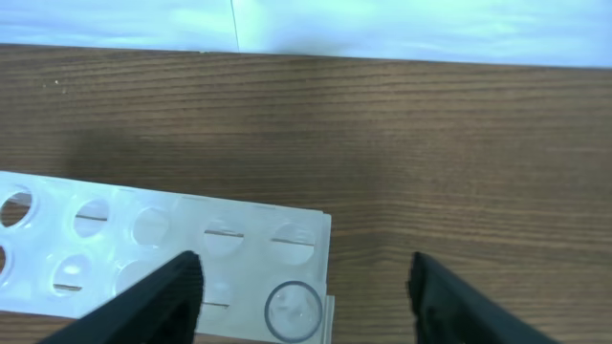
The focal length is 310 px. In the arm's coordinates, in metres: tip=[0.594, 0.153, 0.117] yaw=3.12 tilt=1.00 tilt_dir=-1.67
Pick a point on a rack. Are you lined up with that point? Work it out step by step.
Rack: pixel (182, 215)
Where the gripper would land, going straight down: (302, 277)
Error right in the picture ≈ -0.055 m
Error up in the picture ≈ 0.024 m
Picture right, in the arm's axes = (cos(yaw), sin(yaw)) = (cos(3.12), sin(3.12)) = (-1.000, 0.022)
Picture up, in the arm's axes = (-sin(yaw), cos(yaw)) = (-0.022, -1.000)
Move = error right × picture right + error up × picture up = -0.055 × (-1.000, 0.022) + 0.024 × (-0.022, -1.000) = (0.054, -0.025) m
Target = tip + move = (0.594, 0.153) + (0.054, -0.025) = (0.648, 0.128) m
Distance to move = √(0.054² + (-0.025)²) = 0.060 m
Lined up (within 0.02 m)? 0.060 ≥ 0.02, so no
